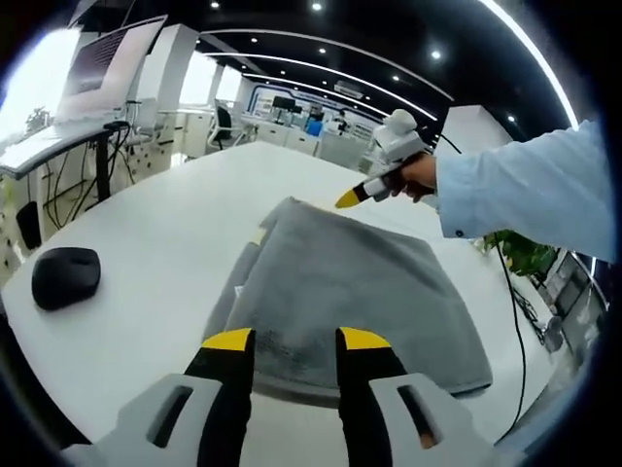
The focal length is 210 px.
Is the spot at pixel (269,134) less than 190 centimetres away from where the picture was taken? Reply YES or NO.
NO
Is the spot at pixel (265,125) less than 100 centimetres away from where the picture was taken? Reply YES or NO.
NO
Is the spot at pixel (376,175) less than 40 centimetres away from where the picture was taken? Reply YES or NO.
YES
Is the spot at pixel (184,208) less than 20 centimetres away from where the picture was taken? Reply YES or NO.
NO
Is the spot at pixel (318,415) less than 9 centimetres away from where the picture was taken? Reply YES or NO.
NO
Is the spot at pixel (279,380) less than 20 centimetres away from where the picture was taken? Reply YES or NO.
YES
